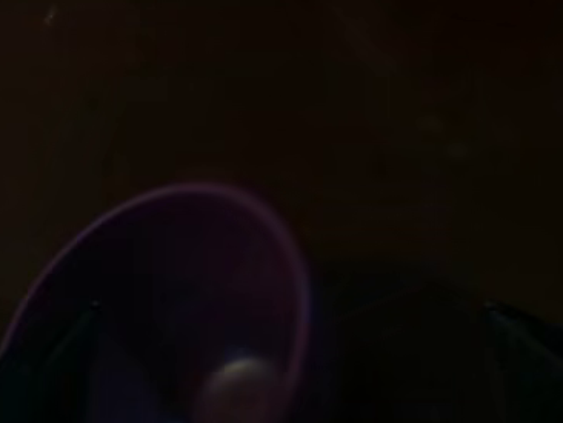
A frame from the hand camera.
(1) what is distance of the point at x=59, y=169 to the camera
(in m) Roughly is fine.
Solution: 0.32 m
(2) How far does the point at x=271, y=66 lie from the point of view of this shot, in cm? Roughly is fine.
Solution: 29 cm
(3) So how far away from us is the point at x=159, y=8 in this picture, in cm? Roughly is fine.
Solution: 36 cm
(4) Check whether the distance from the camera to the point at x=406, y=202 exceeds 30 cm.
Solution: No
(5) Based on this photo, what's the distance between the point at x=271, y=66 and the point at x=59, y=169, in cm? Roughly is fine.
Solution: 12 cm
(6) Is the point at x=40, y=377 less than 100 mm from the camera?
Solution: Yes
